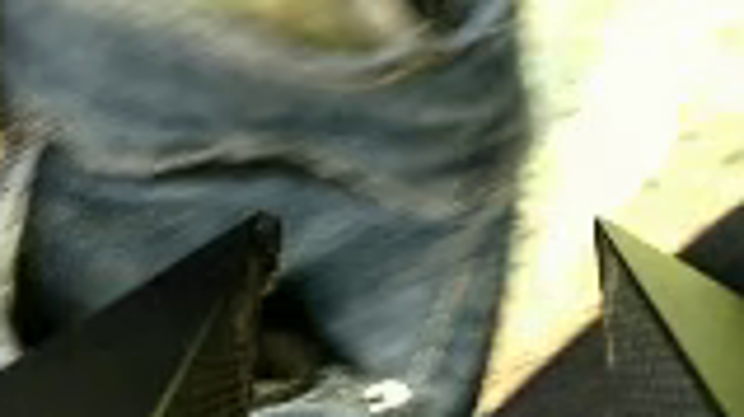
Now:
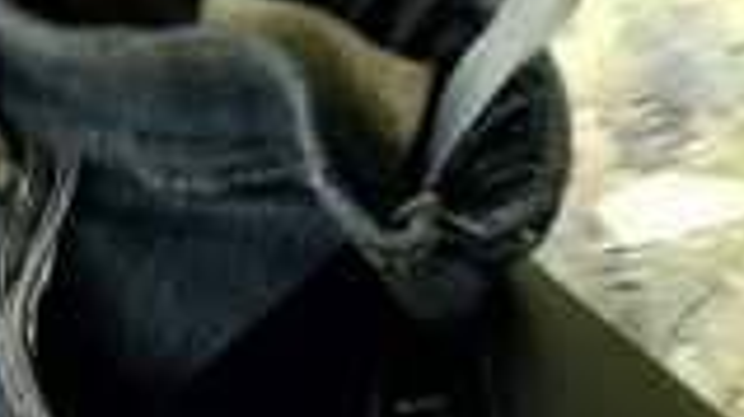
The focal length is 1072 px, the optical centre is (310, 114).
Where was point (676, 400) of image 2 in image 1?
on the gripper
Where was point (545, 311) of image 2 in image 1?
on the gripper
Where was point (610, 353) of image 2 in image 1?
on the gripper
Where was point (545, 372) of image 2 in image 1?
on the gripper
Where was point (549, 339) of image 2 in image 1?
on the gripper
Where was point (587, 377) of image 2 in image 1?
on the gripper
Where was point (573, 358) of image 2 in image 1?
on the gripper
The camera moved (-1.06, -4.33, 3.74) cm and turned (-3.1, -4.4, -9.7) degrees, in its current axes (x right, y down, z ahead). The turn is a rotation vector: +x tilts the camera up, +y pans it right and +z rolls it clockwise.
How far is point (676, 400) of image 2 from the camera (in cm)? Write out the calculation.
Same point in image 1: it moves with the camera, so can't triangulate
Depth by eye ≈ 10.8 cm
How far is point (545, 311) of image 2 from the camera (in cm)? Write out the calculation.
Same point in image 1: it moves with the camera, so can't triangulate
Depth by eye ≈ 12.8 cm
